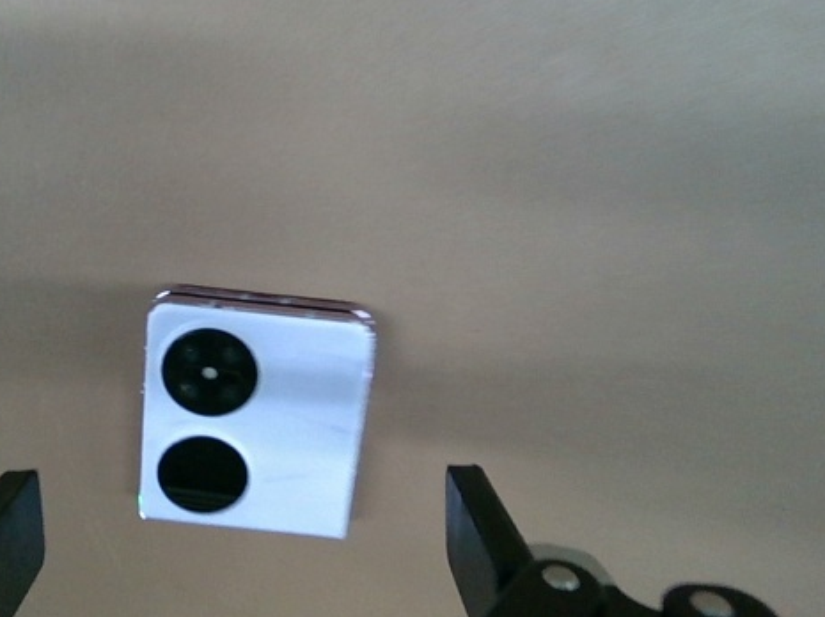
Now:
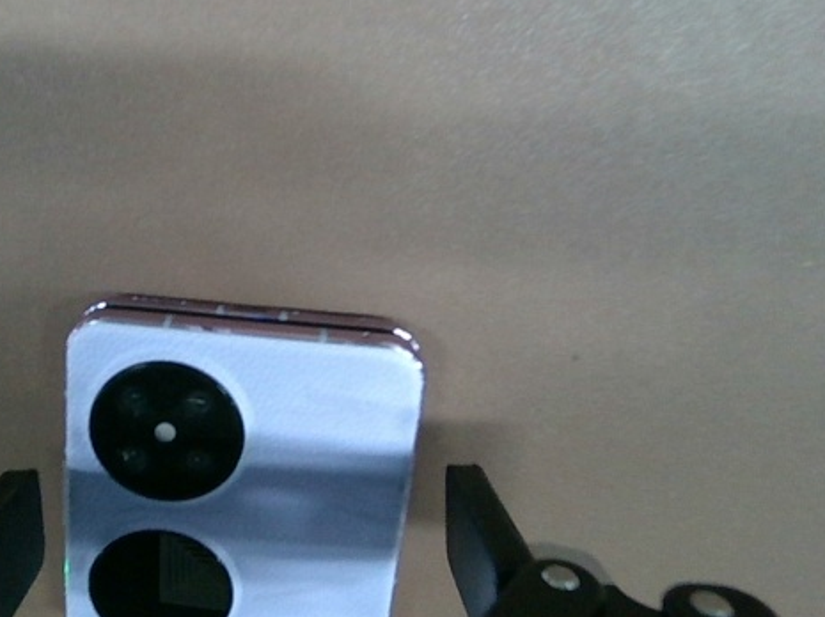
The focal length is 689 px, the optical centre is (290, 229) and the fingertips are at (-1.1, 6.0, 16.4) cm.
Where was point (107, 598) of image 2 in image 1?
[168, 479]
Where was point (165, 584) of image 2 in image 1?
[206, 470]
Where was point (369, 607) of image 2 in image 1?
[337, 488]
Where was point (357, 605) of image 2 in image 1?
[329, 487]
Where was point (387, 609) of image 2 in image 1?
[349, 488]
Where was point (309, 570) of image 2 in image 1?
[299, 462]
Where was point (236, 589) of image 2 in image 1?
[250, 474]
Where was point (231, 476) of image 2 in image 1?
[250, 400]
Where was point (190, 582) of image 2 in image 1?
[221, 469]
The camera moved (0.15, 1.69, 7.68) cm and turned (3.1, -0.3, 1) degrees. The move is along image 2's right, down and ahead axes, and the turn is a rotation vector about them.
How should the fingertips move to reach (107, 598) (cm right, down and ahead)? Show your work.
In image 1: (168, 479)
Lens distortion: small
Without the rotation = (168, 479) rotated by (-3.1, 0.3, -1) degrees = (174, 524)
Parallax in y = 524 - 598 = -74 px
Pixels from centre = 524 - 229 = 295 px
Depth = (focal length * move down - pixels from centre * move ahead) / parallax = (689 * 1.69 - 295 * 7.68) / (-74) = (1164.41 - 2265.6) / (-74) = -1101.19 / (-74) = 14.9 cm
Right of the camera = (x - centre x) * depth / focal length = (107 - 290) * 14.9 / 689 = -4.0 cm
Down from the camera = (y - centre y) * depth / focal length = (598 - 229) * 14.9 / 689 = 8.0 cm
From the fingertips = (right, down, depth) - fingertips = (-4.0, 8.0, 14.9) - (-1.1, 6.0, 16.4) = (-2.9, 2.0, -1.5) cm
If I closed now, would that point be between the fingertips? no
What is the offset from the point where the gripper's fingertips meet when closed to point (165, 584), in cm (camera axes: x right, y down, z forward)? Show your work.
In image 1: (206, 470)
Lens distortion: small
Without the rotation = (206, 470) rotated by (-3.1, 0.3, -1) degrees = (213, 514)
Parallax in y = 514 - 584 = -70 px
Pixels from centre = 514 - 229 = 285 px
Depth = (focal length * move down - pixels from centre * move ahead) / parallax = (689 * 1.69 - 285 * 7.68) / (-70) = (1164.41 - 2188.8) / (-70) = -1024.39 / (-70) = 14.6 cm
Right of the camera = (x - centre x) * depth / focal length = (165 - 290) * 14.6 / 689 = -2.6 cm
Down from the camera = (y - centre y) * depth / focal length = (584 - 229) * 14.6 / 689 = 7.5 cm
From the fingertips = (right, down, depth) - fingertips = (-2.6, 7.5, 14.6) - (-1.1, 6.0, 16.4) = (-1.5, 1.5, -1.8) cm
If I closed now, would that point be between the fingertips? maybe
